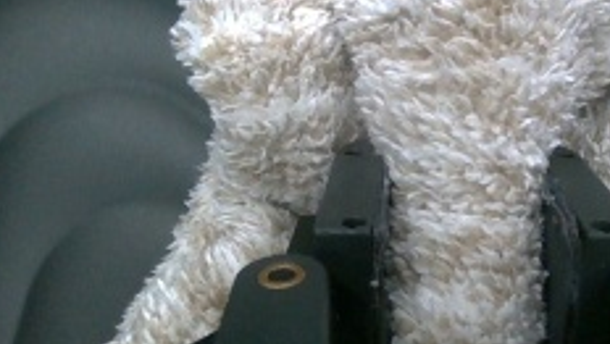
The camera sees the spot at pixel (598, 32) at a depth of 110 millimetres.
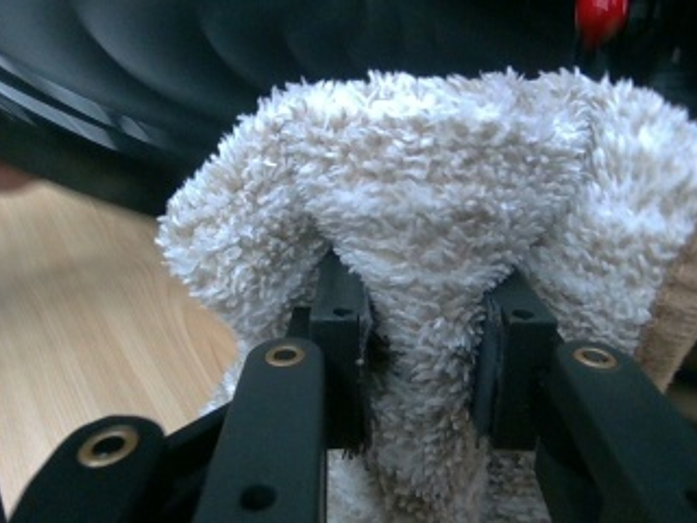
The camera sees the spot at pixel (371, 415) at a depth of 89 millimetres.
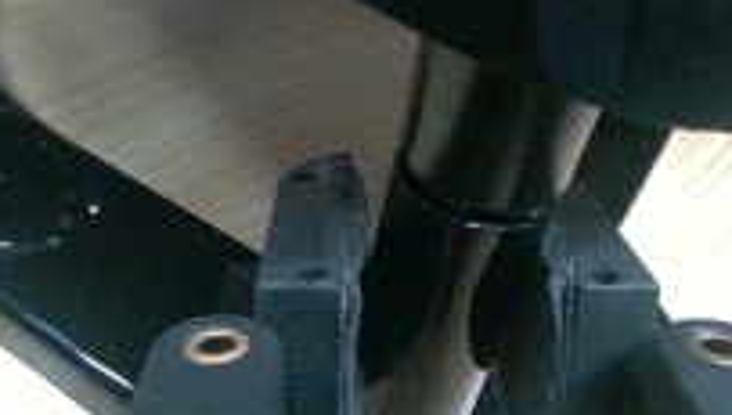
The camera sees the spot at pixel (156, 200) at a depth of 155 millimetres.
